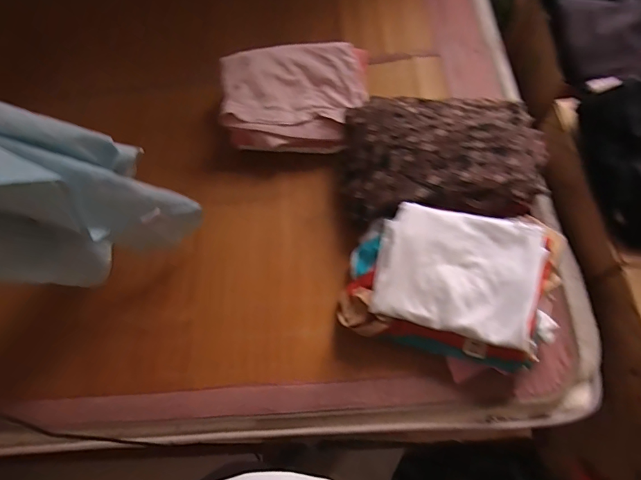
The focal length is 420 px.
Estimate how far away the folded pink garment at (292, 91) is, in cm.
84.4
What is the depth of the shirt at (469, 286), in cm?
63.3
